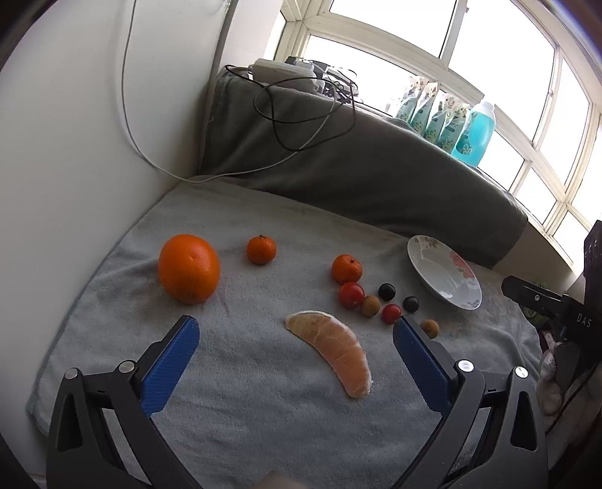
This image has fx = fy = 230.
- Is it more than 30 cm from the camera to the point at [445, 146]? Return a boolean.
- true
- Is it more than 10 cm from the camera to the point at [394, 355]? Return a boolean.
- true
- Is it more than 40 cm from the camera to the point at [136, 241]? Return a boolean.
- false
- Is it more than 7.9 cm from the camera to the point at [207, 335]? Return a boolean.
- true
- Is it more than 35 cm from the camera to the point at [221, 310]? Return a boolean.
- false
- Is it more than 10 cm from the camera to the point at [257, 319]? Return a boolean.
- true
